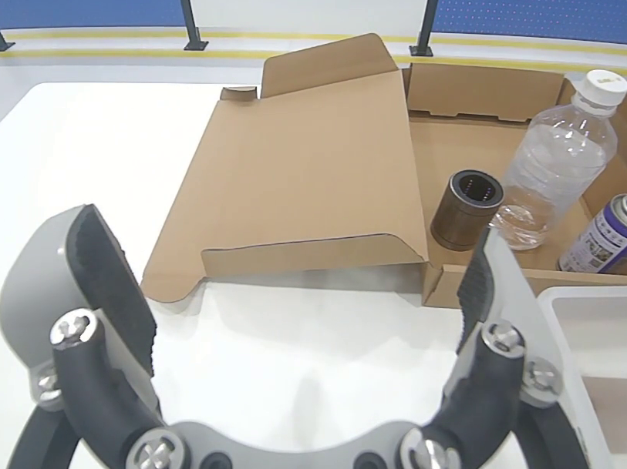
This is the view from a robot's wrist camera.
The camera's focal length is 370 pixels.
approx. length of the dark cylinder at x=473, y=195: 83mm
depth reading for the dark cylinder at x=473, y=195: 357mm
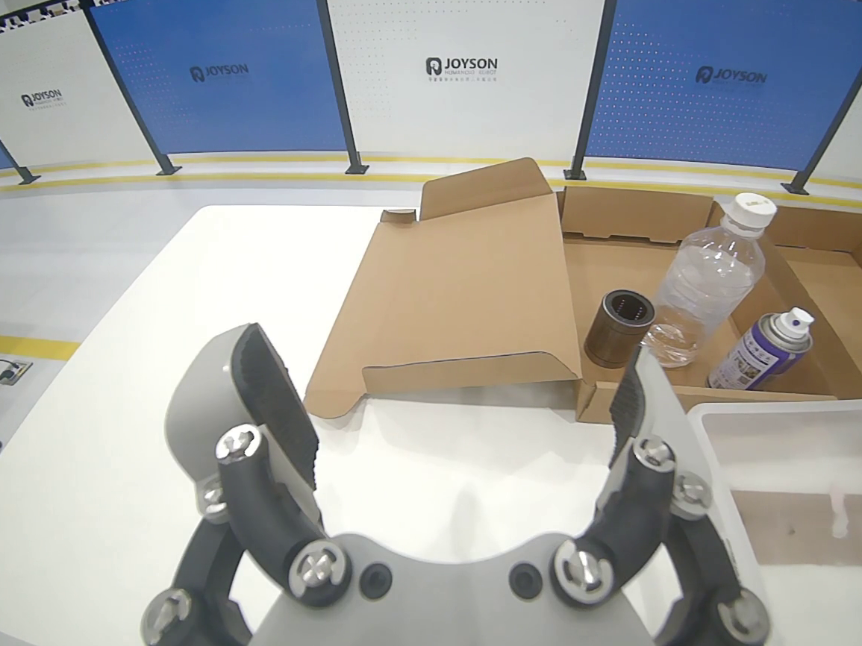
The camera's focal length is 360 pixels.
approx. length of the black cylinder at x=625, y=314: 83mm
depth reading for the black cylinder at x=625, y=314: 357mm
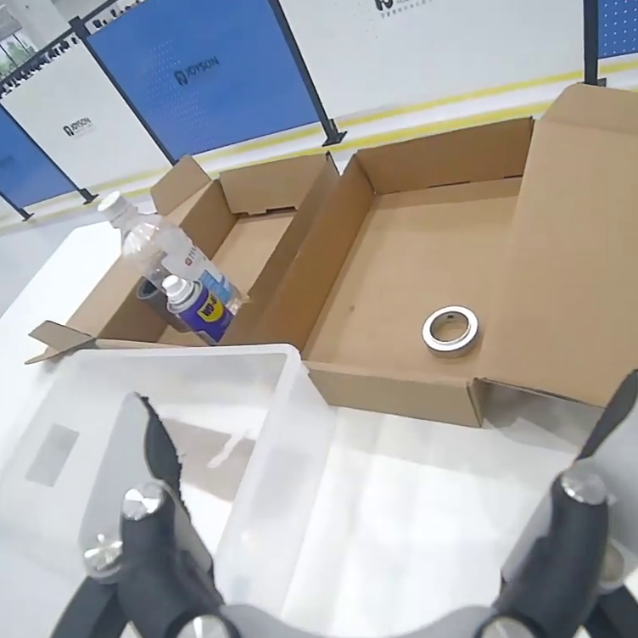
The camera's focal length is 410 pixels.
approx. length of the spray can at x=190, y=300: 76mm
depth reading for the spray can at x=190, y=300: 402mm
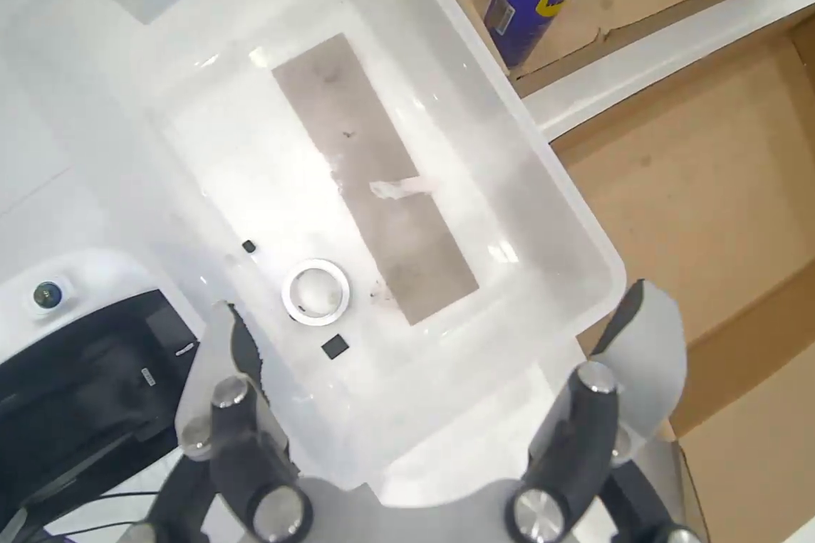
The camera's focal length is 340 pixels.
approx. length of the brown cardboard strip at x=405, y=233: 214mm
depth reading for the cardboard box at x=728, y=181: 273mm
